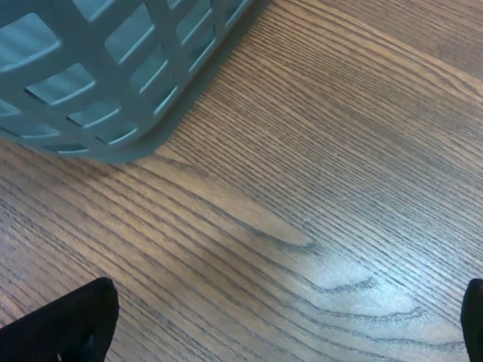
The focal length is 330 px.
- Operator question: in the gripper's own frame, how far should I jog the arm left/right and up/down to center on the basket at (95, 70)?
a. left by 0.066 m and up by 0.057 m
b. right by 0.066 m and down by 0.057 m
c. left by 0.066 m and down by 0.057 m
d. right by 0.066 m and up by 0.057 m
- a
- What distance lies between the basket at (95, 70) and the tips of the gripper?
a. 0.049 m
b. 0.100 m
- b
